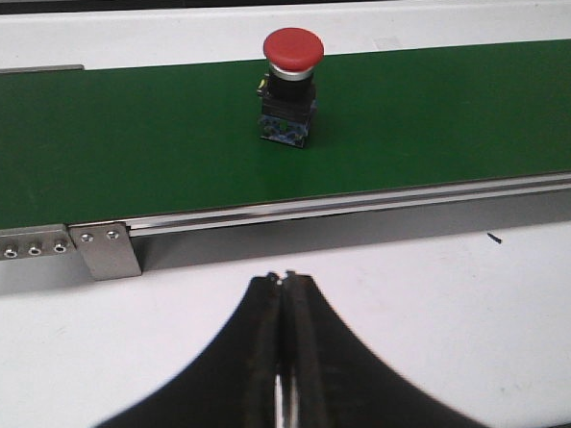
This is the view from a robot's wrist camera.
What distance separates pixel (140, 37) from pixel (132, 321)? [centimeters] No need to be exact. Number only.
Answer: 33
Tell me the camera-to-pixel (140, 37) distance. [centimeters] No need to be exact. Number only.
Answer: 52
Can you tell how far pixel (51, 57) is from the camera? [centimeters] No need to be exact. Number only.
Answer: 49
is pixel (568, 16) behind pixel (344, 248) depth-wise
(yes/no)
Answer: yes
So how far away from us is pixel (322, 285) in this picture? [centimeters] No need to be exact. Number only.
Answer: 37
